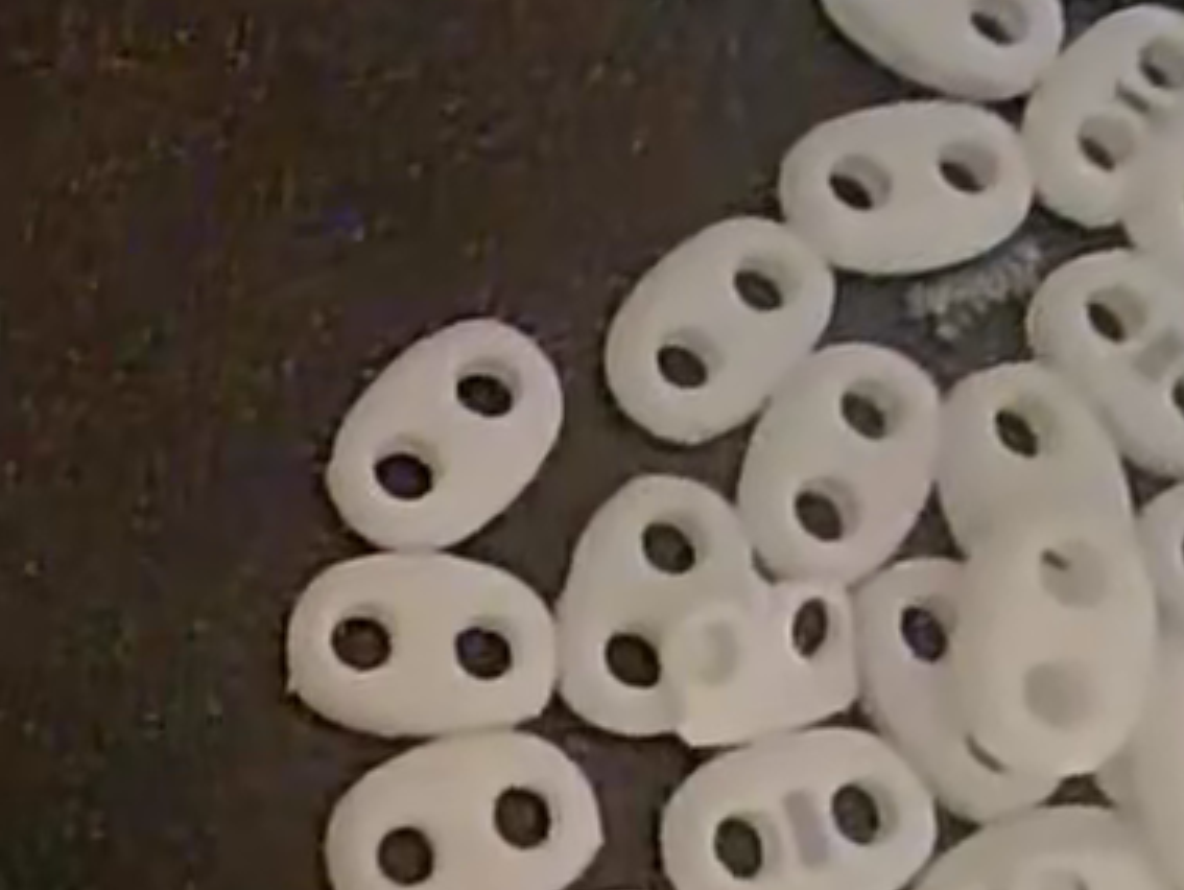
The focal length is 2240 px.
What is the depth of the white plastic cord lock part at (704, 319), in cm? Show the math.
Edges: (798, 235), (630, 423)
Actual size ~ 2.2 cm
Size in pixels = sqrt((798 - 630)**2 + (423 - 235)**2) = 252 px
Depth = focal length * actual size / size in pixels = 2240 * 2.2 / 252 = 19.6 cm
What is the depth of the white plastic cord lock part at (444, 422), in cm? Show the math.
Edges: (351, 533), (538, 345)
Actual size ~ 2.3 cm
Size in pixels = sqrt((538 - 351)**2 + (533 - 345)**2) = 265 px
Depth = focal length * actual size / size in pixels = 2240 * 2.3 / 265 = 19.4 cm
